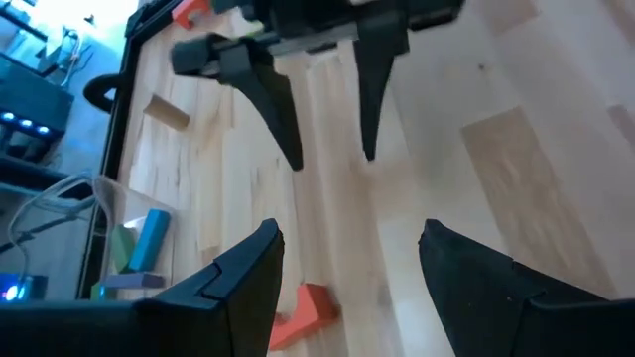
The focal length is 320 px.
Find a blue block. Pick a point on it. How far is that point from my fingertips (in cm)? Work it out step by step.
Where the fingertips would meet: at (350, 237), depth ~ 11.0 cm
Blue block: at (157, 219), depth ~ 39.8 cm
Forward = object depth - fingertip depth = 39.8 - 11.0 = 28.8 cm
Right of the fingertips ~ -21.4 cm
Down from the fingertips ~ 2.8 cm
Distance = sqrt(forward**2 + right**2 + down**2) = sqrt(28.8**2 + (-21.4)**2 + 2.8**2) = 36.0 cm
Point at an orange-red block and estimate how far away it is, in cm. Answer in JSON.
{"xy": [316, 312], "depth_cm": 24.1}
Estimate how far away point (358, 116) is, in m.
0.321
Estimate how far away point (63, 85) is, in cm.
335.3
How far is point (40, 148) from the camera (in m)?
3.119
